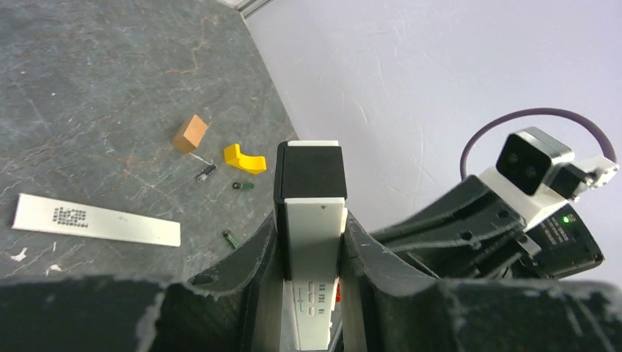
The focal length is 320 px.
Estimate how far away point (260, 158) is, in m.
0.545
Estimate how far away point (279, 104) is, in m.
0.756
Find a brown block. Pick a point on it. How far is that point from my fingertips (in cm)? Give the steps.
Where the fingertips would meet: at (311, 216), depth ≈ 14.9 cm
Brown block: at (191, 133), depth ≈ 41.2 cm
Ahead = object depth − fingertip depth = 41.2 − 14.9 = 26.3 cm
Right of the fingertips ≈ -16.1 cm
Down from the fingertips ≈ -7.5 cm
Straight-line distance = √(ahead² + right² + down²) = √(26.3² + (-16.1)² + (-7.5)²) = 31.7 cm
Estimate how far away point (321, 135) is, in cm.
81.1
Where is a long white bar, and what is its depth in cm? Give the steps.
Location: (95, 221)
Edges: (16, 211), (179, 229)
Size in the image = √((179 − 16)² + (229 − 211)²) = 164 px
True size ≈ 14.7 cm
Distance = focal length × true size / size in the image = 320 × 14.7 / 164 = 28.7 cm
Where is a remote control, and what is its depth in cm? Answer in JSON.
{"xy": [312, 209], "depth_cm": 10.0}
